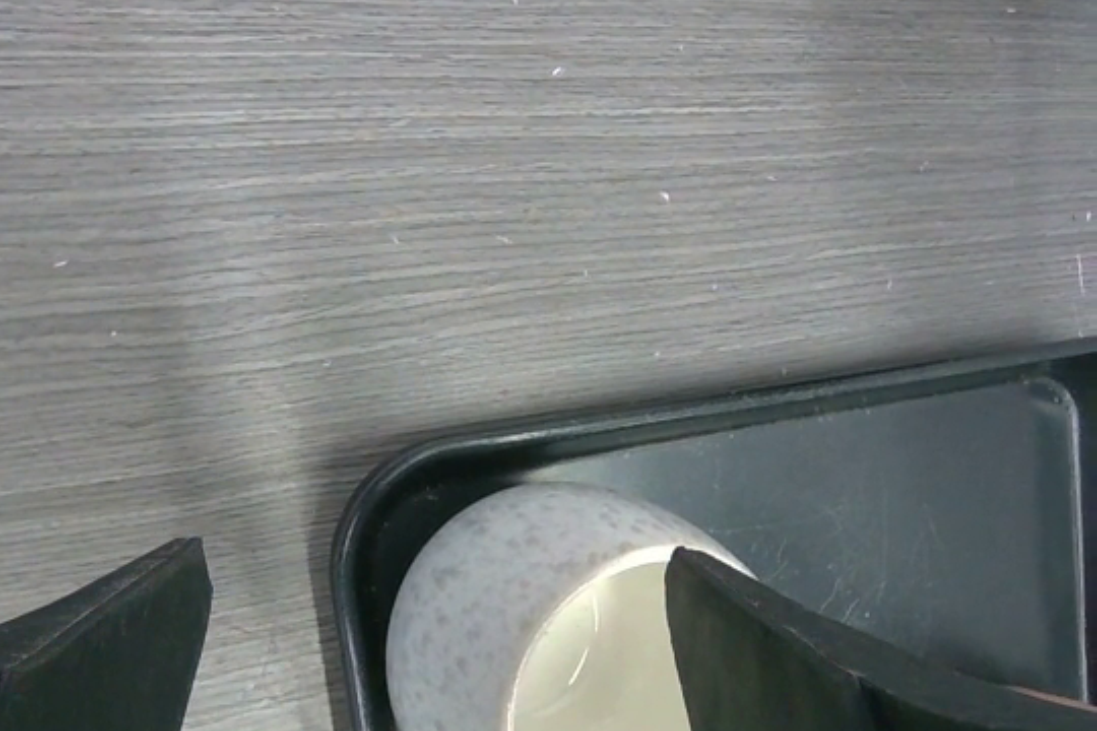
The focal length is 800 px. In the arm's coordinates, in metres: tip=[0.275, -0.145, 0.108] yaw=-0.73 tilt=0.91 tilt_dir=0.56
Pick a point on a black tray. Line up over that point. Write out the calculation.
Black tray: pixel (905, 500)
Spot straight below the gripper: (351, 525)
Offset right in the image ≈ 0.224 m
Offset up in the image ≈ 0.003 m
Image right, in the arm's axes = (cos(yaw), sin(yaw)) = (cos(-0.73), sin(-0.73)) = (0.745, -0.667)
Image up, in the arm's axes = (-sin(yaw), cos(yaw)) = (0.667, 0.745)
Move = offset right × image right + offset up × image up = 0.224 × (0.745, -0.667) + 0.003 × (0.667, 0.745) = (0.169, -0.147) m
Target = tip + move = (0.275, -0.145) + (0.169, -0.147) = (0.444, -0.292) m
Distance to move = √(0.169² + (-0.147)²) = 0.224 m
Lined up before the move (within 0.02 m)? 0.224 ≥ 0.02, so no
